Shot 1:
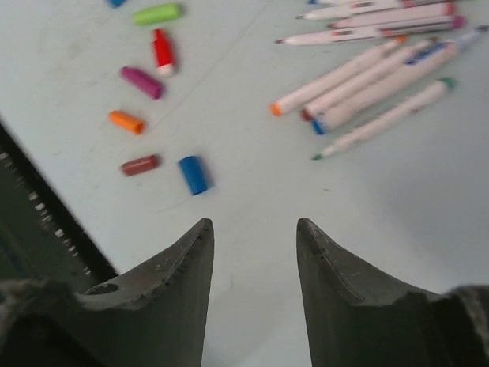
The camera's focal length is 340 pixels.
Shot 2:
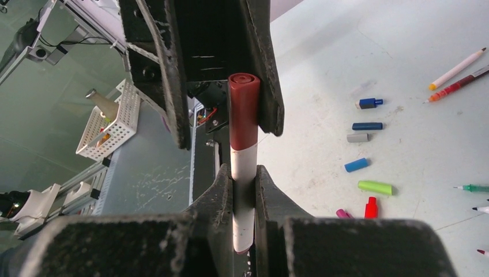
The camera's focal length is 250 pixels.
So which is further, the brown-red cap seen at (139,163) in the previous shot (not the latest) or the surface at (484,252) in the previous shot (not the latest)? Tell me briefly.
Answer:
The brown-red cap seen at (139,163) in the previous shot (not the latest), it's more distant.
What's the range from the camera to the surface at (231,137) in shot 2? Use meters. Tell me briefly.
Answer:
Roughly 0.104 m from the viewpoint.
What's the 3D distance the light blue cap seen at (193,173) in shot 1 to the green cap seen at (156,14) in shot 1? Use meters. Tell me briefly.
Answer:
Estimated: 0.142 m.
